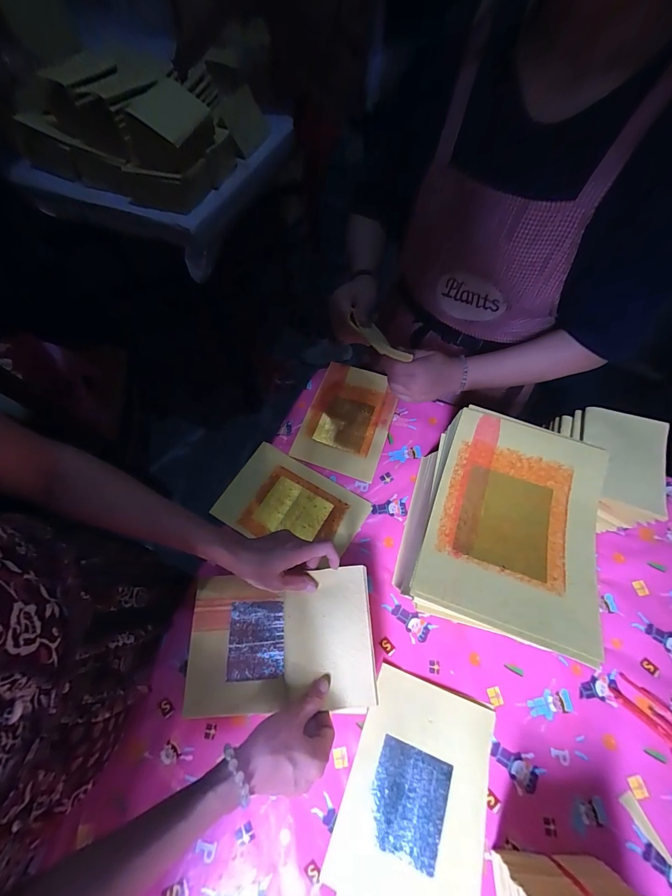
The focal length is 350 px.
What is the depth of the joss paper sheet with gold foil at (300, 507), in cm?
60.1
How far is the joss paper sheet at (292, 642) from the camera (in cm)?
45.7
